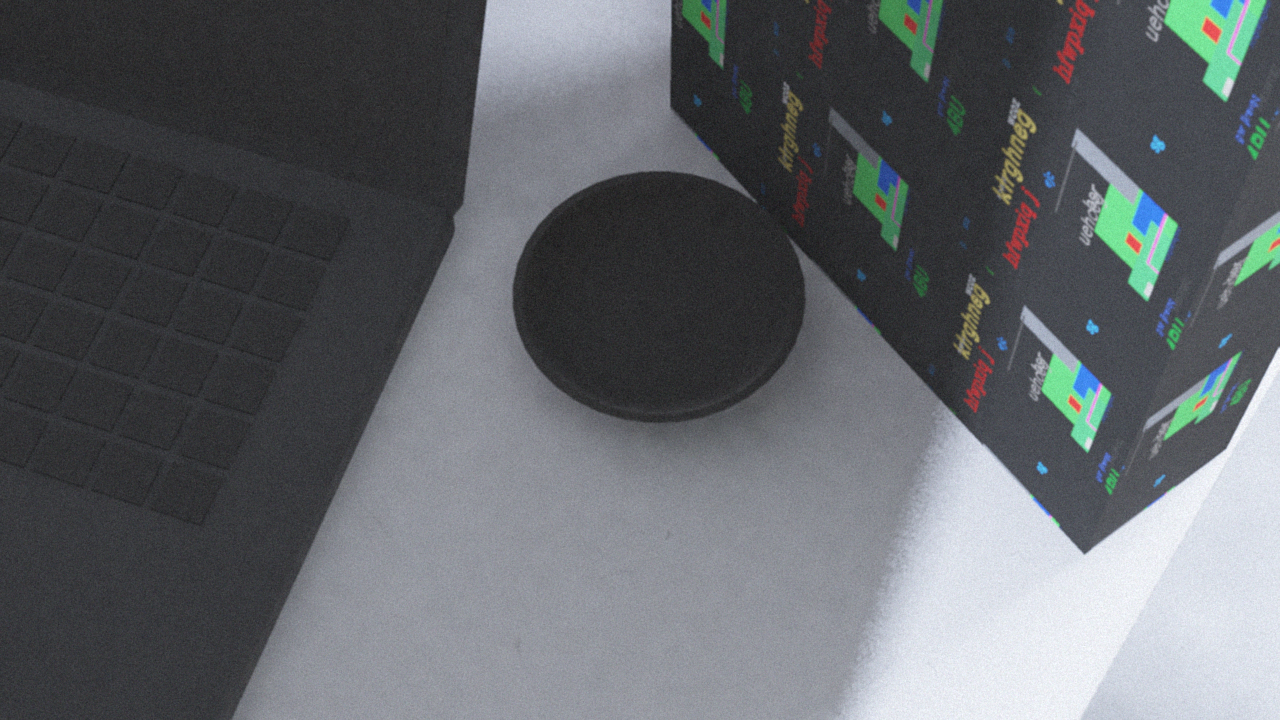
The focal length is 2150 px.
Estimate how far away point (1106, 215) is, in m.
0.513
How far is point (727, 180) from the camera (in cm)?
69.5
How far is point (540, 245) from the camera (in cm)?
66.0
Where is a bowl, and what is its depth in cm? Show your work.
Pixel: (658, 296)
Edges: (512, 297), (805, 297)
Size in pixels = 805 − 512 = 293 px
Physical size ≈ 8.8 cm
Distance from the camera = focal length × physical size ÷ size in pixels = 2150 × 8.8 ÷ 293 = 64.6 cm
